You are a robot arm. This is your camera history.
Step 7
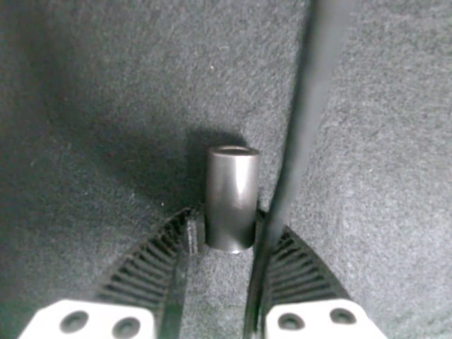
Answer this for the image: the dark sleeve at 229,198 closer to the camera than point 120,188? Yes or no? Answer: Yes
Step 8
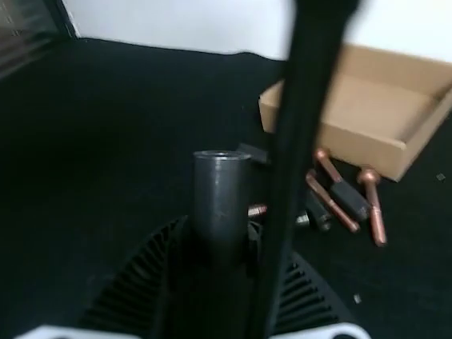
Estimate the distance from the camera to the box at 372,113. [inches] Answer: Approximately 14.6 inches
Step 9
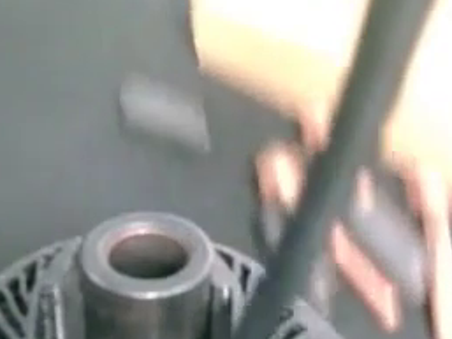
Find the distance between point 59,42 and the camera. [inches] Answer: Approximately 15.5 inches
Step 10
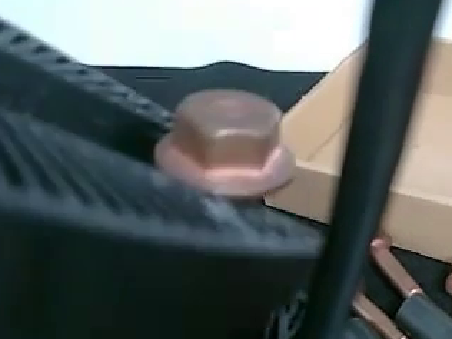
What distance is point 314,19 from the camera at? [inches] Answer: Approximately 18.6 inches
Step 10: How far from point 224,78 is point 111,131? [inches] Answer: Approximately 16.1 inches
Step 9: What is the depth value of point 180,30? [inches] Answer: Approximately 15.7 inches
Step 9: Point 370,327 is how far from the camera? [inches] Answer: Approximately 10.7 inches
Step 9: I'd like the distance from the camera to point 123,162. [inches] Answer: Approximately 13.2 inches
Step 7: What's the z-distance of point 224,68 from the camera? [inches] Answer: Approximately 6.4 inches
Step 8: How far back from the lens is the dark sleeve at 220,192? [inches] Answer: Approximately 4.7 inches
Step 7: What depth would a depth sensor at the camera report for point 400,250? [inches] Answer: Approximately 7.1 inches
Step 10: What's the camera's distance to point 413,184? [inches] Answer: Approximately 14.1 inches
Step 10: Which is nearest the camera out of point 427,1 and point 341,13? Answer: Point 427,1
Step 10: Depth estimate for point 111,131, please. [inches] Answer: Approximately 4.3 inches
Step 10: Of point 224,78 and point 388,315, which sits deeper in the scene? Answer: Point 224,78
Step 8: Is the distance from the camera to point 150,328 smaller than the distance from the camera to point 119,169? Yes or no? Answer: Yes
